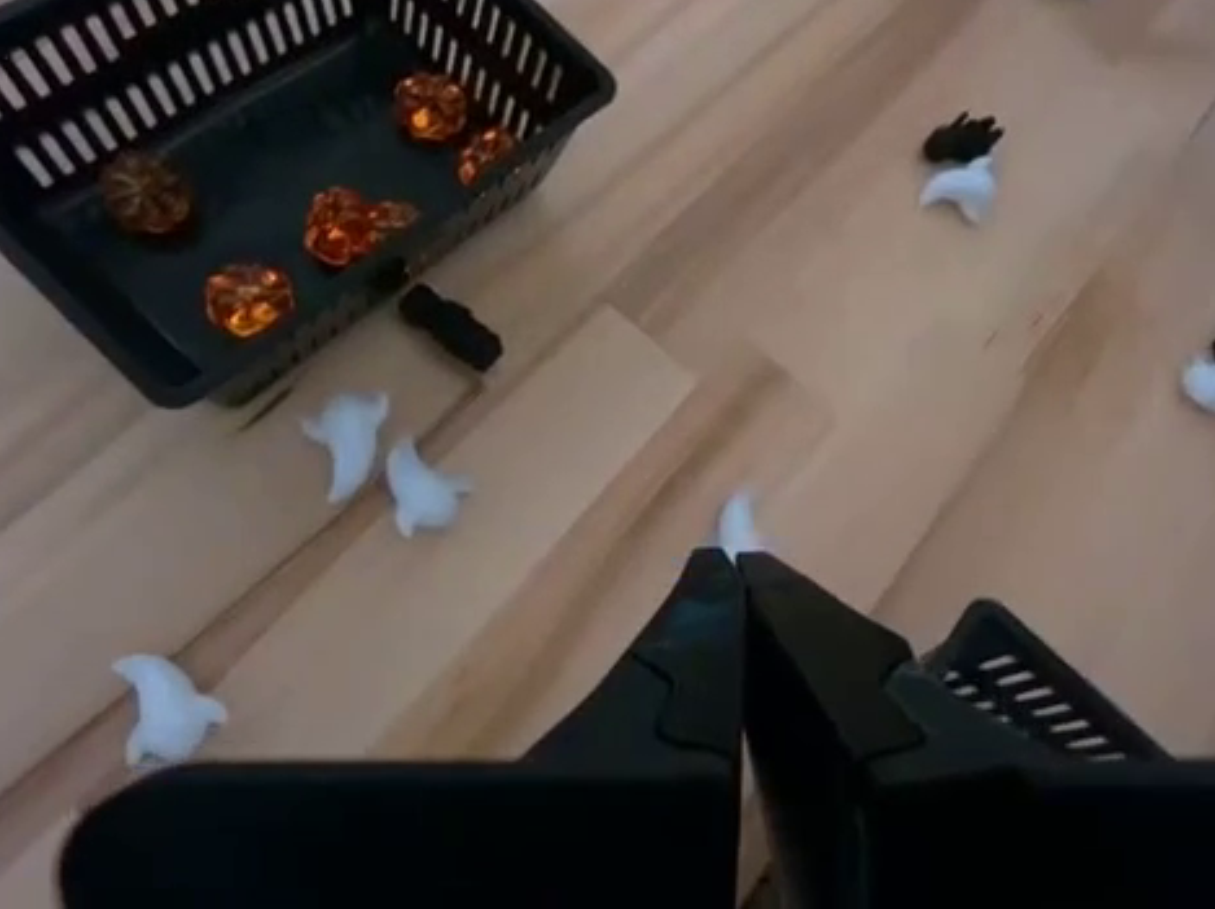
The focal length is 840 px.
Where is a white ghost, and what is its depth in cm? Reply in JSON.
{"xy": [351, 418], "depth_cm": 24.6}
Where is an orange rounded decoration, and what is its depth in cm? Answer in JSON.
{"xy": [247, 288], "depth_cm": 24.7}
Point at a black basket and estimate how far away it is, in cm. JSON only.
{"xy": [218, 71], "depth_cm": 26.2}
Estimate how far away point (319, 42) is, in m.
0.28
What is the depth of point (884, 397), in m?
0.30
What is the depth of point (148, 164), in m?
0.25
